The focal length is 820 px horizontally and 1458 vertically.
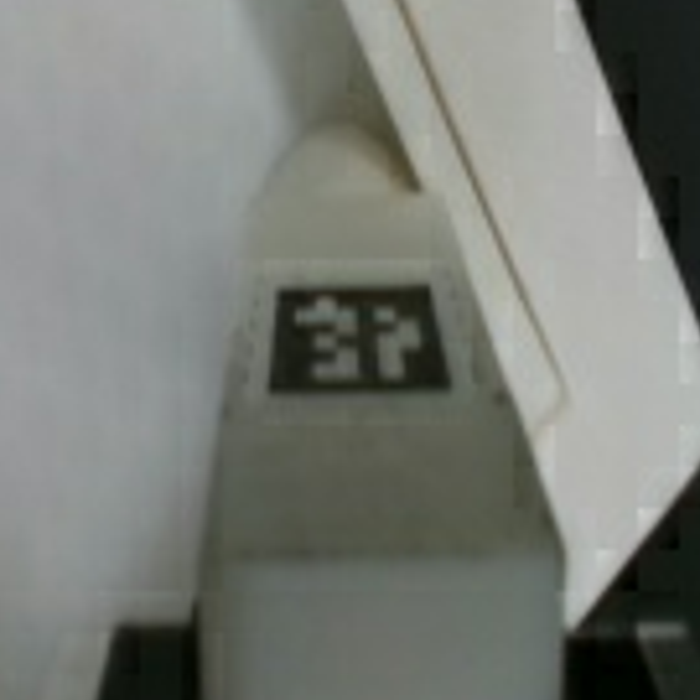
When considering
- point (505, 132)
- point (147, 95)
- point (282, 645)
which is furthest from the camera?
point (147, 95)

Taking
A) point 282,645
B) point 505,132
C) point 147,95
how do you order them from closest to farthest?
point 282,645 → point 505,132 → point 147,95

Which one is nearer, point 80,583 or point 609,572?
point 609,572

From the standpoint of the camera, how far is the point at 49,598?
167 mm

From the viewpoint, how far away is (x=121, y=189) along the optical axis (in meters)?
0.153

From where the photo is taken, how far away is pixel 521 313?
0.135m

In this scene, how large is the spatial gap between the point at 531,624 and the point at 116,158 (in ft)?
0.352

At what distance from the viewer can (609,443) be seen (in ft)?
0.461

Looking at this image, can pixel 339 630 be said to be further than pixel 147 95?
No

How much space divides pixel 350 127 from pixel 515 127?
0.118 ft

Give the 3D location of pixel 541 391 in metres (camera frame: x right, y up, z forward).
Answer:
(0.032, -0.004, 0.138)

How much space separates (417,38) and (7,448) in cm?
9.4

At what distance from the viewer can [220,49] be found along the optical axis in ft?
0.490

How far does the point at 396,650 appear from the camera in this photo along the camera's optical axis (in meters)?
0.067

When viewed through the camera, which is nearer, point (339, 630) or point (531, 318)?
point (339, 630)

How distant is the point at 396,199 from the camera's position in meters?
0.132

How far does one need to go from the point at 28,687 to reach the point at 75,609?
0.046 feet

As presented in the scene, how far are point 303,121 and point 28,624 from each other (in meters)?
0.081

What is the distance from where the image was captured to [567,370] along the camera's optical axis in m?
0.137

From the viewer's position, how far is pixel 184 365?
0.160 meters

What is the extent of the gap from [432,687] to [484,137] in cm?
7.1

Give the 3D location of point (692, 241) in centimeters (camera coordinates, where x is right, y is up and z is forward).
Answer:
(6.8, 1.2, 16.6)

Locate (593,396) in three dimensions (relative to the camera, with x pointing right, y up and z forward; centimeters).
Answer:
(4.0, -0.4, 13.9)
